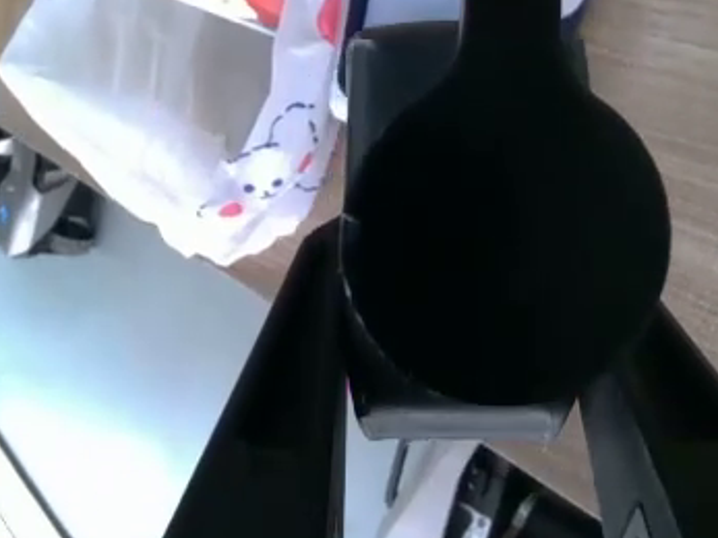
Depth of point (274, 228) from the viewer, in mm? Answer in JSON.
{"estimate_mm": 402}
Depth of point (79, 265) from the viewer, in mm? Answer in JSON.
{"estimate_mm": 2180}
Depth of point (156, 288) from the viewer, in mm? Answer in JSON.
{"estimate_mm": 1889}
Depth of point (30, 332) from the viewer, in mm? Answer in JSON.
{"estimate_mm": 2383}
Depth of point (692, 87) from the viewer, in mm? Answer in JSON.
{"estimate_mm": 272}
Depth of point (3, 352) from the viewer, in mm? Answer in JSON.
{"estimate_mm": 2512}
